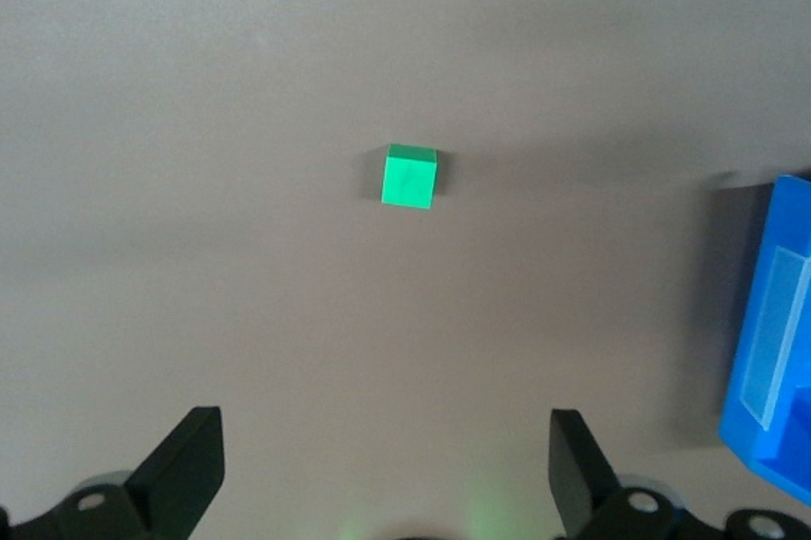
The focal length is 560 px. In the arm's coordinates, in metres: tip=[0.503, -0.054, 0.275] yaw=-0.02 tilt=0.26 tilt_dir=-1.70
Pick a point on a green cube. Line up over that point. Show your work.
Green cube: pixel (409, 177)
Where the gripper would land: (416, 203)
Error right in the picture ≈ -0.004 m
Error up in the picture ≈ 0.019 m
Picture right, in the arm's axes = (cos(yaw), sin(yaw)) = (cos(-0.02), sin(-0.02)) = (1.000, -0.020)
Picture up, in the arm's axes = (-sin(yaw), cos(yaw)) = (0.020, 1.000)
Move = error right × picture right + error up × picture up = -0.004 × (1.000, -0.020) + 0.019 × (0.020, 1.000) = (-0.004, 0.019) m
Target = tip + move = (0.503, -0.054) + (-0.004, 0.019) = (0.499, -0.035) m
Distance to move = √((-0.004)² + 0.019²) = 0.019 m
Lined up to begin with (within 0.02 m)? 0.019 < 0.02, so yes
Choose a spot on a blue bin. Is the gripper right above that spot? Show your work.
Blue bin: pixel (805, 264)
Where the gripper would land: (416, 203)
Error right in the picture ≈ 0.264 m
Error up in the picture ≈ -0.036 m
Picture right, in the arm's axes = (cos(yaw), sin(yaw)) = (cos(-0.02), sin(-0.02)) = (1.000, -0.020)
Picture up, in the arm's axes = (-sin(yaw), cos(yaw)) = (0.020, 1.000)
Move = error right × picture right + error up × picture up = 0.264 × (1.000, -0.020) + (-0.036) × (0.020, 1.000) = (0.263, -0.041) m
Target = tip + move = (0.503, -0.054) + (0.263, -0.041) = (0.766, -0.095) m
Distance to move = √(0.263² + (-0.041)²) = 0.266 m
Lined up (within 0.02 m)? 0.266 ≥ 0.02, so no
